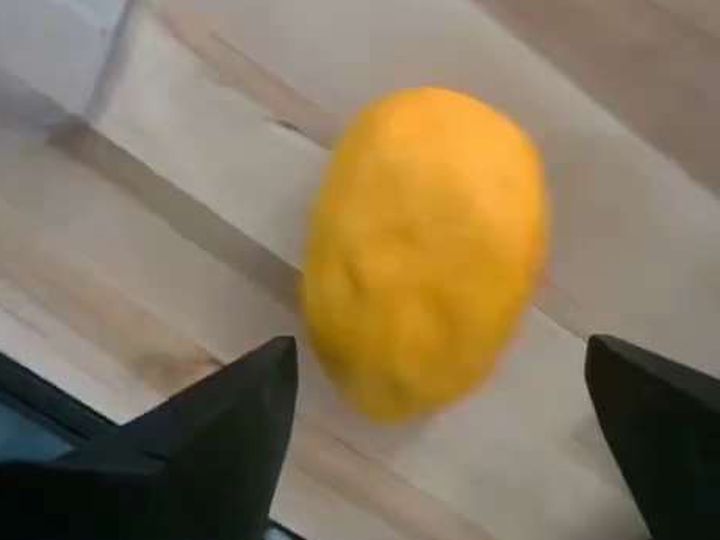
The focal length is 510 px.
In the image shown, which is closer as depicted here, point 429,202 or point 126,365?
point 429,202

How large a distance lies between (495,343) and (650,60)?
0.079m

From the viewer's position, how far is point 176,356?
0.178m

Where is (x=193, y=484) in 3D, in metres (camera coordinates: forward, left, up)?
(0.065, 0.021, -0.027)

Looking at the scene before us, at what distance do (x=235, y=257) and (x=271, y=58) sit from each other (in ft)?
0.193

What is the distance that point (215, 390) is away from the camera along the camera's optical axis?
8.0 centimetres

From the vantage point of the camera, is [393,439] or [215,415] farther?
[393,439]

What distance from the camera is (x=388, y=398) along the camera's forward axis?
0.385 feet

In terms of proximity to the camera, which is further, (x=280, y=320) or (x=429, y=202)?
(x=280, y=320)

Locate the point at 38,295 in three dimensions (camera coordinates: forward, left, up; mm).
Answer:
(179, 107, -8)

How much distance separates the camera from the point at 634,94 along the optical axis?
0.121 m

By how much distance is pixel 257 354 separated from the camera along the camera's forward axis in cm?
9.7

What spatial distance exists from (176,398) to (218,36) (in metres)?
0.100

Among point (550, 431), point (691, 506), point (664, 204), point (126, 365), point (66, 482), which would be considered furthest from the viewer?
point (126, 365)

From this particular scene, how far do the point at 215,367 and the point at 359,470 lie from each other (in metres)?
0.063

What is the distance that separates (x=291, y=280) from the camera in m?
0.159

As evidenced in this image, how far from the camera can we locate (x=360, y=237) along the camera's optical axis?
10.6 centimetres

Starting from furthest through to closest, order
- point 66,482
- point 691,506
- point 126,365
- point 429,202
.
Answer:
1. point 126,365
2. point 429,202
3. point 691,506
4. point 66,482

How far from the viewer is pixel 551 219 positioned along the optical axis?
0.137 m

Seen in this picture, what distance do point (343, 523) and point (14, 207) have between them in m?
0.156

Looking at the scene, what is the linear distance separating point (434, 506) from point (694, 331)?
10.7 centimetres

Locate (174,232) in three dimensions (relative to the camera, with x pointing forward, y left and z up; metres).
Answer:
(0.160, 0.056, 0.011)

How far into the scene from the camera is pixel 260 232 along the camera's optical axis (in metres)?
0.155
